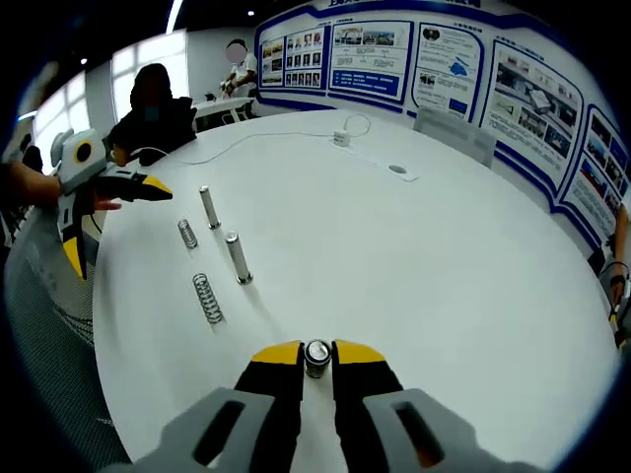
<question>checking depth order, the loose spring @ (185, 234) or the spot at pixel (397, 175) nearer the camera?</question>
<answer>the loose spring @ (185, 234)</answer>
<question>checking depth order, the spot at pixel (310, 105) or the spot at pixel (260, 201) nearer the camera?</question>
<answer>the spot at pixel (260, 201)</answer>
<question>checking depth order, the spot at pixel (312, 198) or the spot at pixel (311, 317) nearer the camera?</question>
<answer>the spot at pixel (311, 317)</answer>
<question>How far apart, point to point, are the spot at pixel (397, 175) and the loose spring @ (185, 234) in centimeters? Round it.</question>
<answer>39 cm</answer>
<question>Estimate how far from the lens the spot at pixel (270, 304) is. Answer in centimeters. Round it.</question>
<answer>18 cm</answer>
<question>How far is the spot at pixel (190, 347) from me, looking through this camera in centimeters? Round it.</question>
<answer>14 cm</answer>
